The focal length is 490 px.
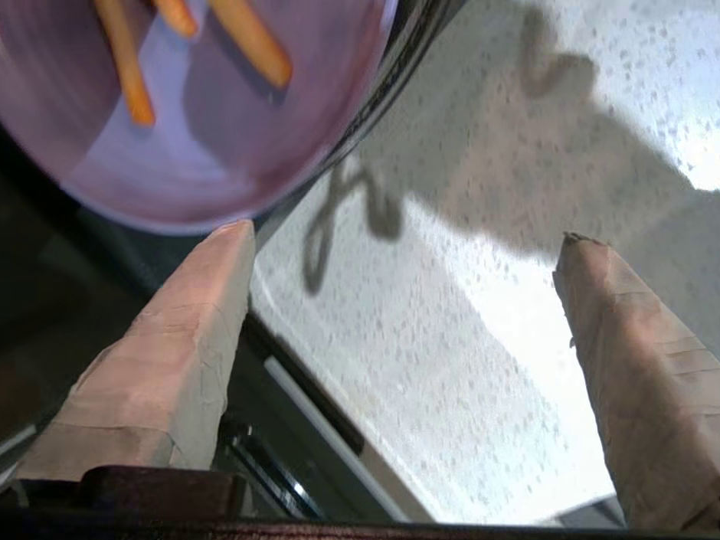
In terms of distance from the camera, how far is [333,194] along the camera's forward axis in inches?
10.42

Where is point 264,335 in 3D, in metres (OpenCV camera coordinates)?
(-0.059, 0.041, 0.307)

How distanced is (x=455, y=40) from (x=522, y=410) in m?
0.188

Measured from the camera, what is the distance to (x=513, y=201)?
0.751 feet

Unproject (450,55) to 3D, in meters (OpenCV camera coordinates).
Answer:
(0.040, -0.095, 0.218)

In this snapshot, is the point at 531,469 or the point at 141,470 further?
the point at 531,469

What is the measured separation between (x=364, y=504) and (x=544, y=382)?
12.8cm

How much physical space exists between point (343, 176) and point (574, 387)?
0.160 m

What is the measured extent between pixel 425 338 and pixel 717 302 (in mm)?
135

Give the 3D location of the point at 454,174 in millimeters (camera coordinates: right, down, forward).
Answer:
(45, -46, 236)

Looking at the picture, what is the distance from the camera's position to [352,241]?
270 millimetres

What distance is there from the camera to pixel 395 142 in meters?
0.242

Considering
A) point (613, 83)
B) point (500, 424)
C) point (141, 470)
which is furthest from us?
point (500, 424)

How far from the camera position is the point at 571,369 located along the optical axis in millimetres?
247

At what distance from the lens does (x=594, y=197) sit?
215mm

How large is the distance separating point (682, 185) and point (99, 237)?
0.276m

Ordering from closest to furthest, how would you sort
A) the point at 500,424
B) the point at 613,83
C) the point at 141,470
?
1. the point at 141,470
2. the point at 613,83
3. the point at 500,424

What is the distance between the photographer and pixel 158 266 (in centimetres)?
26.4

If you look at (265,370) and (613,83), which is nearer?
(613,83)

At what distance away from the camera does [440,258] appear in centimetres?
25.4

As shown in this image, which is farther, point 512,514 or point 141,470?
point 512,514

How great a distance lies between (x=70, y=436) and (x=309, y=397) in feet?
0.800

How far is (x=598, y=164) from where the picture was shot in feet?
0.690
